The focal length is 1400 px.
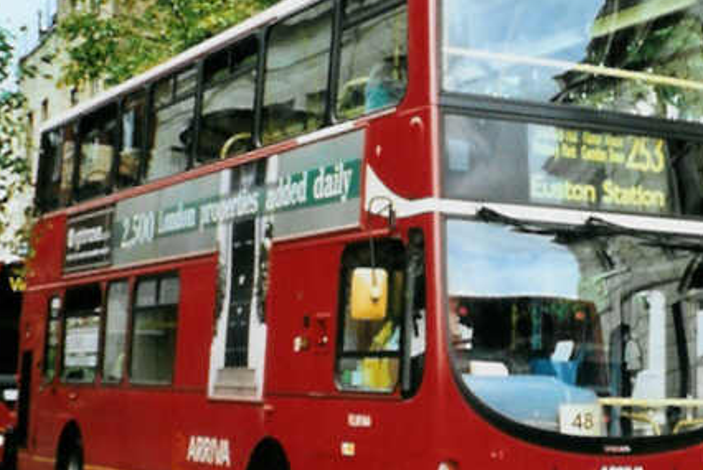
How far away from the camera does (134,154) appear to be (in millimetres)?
14301

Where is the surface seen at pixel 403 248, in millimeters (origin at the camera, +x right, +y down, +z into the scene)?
(331, 84, 8886)

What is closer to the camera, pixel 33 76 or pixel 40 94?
pixel 33 76

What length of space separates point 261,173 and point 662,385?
12.9 feet

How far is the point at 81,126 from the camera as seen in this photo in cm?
1590

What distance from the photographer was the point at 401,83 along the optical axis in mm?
9157

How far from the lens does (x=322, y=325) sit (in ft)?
32.8

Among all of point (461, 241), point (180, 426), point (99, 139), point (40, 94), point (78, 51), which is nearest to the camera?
point (461, 241)

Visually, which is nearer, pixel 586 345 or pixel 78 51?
pixel 586 345

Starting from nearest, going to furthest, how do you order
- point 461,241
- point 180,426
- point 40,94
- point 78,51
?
1. point 461,241
2. point 180,426
3. point 78,51
4. point 40,94

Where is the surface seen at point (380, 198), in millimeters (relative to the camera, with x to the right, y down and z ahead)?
(189, -236, 9110)

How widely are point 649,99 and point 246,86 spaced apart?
393cm

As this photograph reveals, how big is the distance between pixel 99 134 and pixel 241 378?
5.06m

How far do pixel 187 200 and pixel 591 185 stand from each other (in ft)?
15.8

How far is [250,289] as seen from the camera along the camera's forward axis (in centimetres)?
1126

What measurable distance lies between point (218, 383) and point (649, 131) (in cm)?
439

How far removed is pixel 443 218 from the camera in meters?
8.54

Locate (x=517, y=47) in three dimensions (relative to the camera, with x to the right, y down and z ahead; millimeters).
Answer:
(1073, -1220, 9025)

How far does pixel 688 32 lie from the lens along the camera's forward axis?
381 inches

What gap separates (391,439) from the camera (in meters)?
8.82

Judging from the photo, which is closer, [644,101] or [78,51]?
[644,101]

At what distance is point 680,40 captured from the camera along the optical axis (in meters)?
9.60

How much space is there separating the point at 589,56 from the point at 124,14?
18443 millimetres
